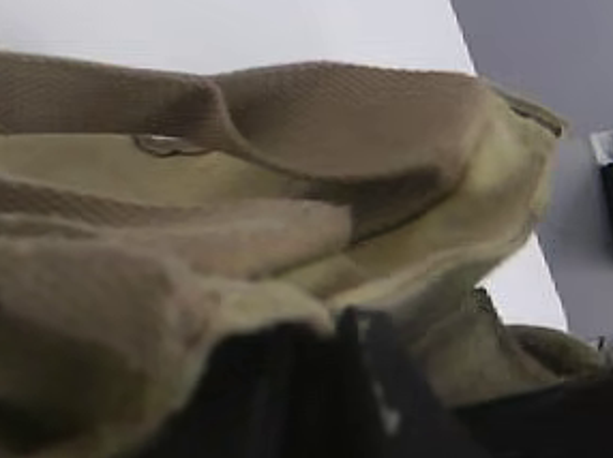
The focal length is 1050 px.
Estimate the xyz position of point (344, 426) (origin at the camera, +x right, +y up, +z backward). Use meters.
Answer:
(0.003, -0.018, -0.100)

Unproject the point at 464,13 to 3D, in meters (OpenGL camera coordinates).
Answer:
(0.199, 0.270, -1.308)

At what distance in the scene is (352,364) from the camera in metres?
0.10

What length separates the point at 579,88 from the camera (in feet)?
4.16

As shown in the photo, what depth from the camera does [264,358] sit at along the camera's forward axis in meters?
0.10

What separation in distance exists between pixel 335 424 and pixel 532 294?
0.62 metres

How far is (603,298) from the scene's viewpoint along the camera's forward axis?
1.43 m

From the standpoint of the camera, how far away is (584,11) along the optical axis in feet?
4.05

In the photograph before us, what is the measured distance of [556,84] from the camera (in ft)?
4.20

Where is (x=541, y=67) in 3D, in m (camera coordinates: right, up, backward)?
(0.287, 0.198, -1.282)

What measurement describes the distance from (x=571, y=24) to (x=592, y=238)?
0.30 metres

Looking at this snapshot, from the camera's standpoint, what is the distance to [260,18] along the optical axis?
49.6 cm

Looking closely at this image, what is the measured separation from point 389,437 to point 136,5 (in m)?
0.36

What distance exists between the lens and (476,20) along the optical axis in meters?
1.30

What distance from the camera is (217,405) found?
9.6 cm
